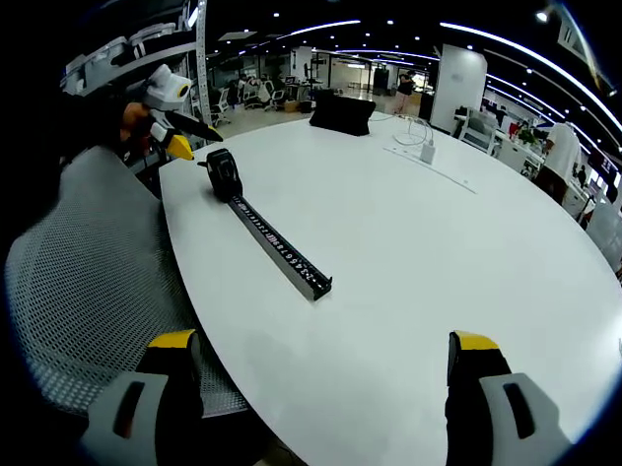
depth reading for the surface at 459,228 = 1.0 feet.
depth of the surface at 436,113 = 12.8 feet.
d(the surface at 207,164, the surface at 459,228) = 1.5 feet.
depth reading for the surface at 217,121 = 11.4 feet.
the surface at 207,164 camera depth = 1.1 feet.
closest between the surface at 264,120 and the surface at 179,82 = The surface at 179,82.
